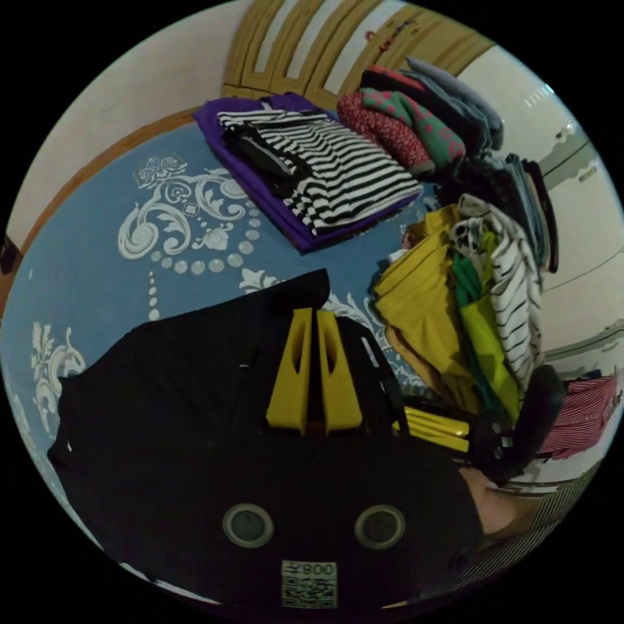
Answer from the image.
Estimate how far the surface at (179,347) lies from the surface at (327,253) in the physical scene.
24.2 centimeters
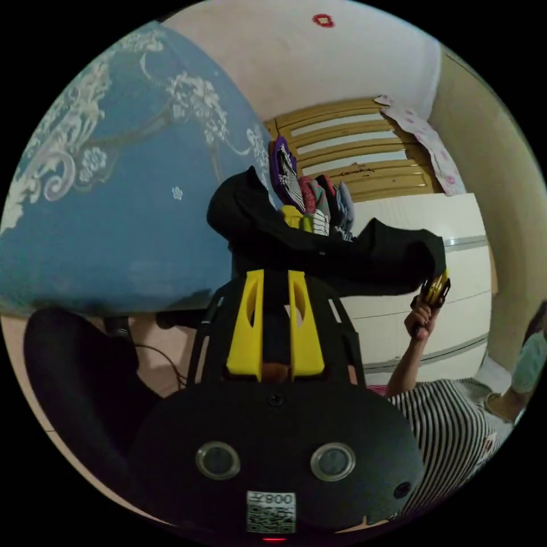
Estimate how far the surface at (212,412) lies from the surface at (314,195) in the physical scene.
140.1 centimeters
